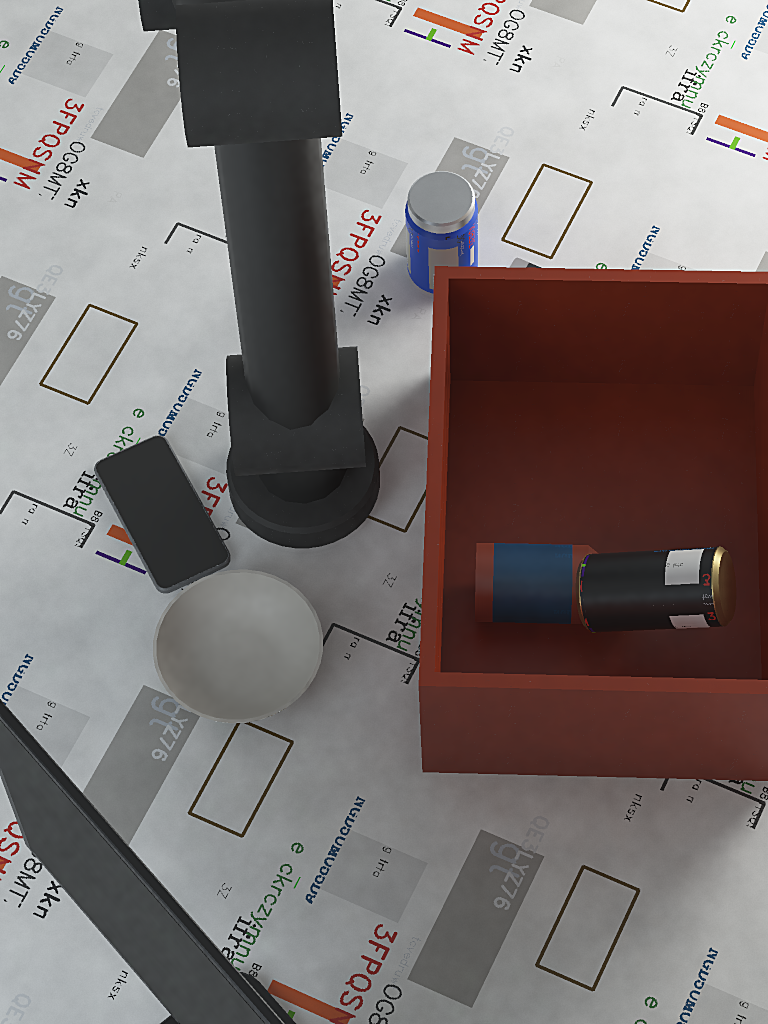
the spot at pixel 699,603 distance from the bowl @ 238,646 (m)	0.41
the bottle @ 527,582 distance to camera (m)	2.39
camera-to-jar @ 440,226 distance (m)	2.52
